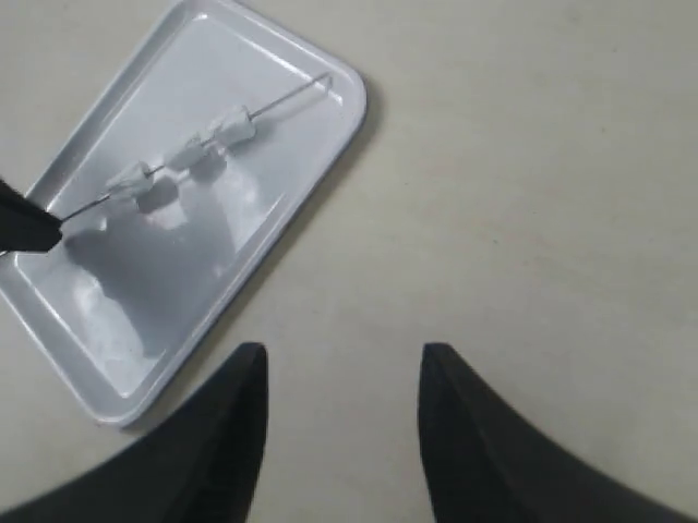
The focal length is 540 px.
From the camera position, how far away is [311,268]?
32.1 centimetres

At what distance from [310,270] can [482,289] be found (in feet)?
0.332

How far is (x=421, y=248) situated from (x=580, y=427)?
0.381 feet

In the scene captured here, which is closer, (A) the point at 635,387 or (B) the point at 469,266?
(A) the point at 635,387

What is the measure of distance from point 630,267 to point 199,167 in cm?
27.1

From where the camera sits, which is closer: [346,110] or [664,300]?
[664,300]

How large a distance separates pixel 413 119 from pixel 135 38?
0.256 metres

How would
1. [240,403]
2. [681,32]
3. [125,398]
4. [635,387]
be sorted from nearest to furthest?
[240,403] → [635,387] → [681,32] → [125,398]

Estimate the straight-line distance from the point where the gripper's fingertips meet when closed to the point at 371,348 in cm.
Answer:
17.6

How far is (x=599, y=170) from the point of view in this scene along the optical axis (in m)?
0.277

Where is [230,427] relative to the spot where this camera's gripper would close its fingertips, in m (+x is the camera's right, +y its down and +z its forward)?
(-0.018, -0.002, -0.035)

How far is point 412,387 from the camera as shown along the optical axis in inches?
11.01

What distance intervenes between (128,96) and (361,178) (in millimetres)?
211

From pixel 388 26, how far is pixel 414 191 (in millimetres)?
118

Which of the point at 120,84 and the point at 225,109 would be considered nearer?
the point at 225,109

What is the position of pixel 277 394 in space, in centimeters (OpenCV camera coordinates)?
(-4.0, 8.9, 30.5)

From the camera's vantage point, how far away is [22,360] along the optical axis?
0.379 m

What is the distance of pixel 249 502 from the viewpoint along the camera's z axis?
0.336 ft

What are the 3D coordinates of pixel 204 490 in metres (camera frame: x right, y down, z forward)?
(-0.018, 0.032, 0.070)

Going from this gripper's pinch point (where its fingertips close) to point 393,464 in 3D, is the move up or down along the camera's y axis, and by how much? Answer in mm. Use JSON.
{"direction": "down", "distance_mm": 82}

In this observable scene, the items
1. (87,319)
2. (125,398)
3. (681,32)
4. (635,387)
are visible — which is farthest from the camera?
(87,319)

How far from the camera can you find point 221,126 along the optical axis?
371 mm

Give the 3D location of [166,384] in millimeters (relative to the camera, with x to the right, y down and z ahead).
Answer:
(-109, 88, 326)

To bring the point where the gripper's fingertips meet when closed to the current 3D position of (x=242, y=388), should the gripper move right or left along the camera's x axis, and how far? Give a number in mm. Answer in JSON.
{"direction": "left", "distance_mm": 18}

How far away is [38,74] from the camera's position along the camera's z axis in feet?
1.546

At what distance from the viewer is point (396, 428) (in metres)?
0.276

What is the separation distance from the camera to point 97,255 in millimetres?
382
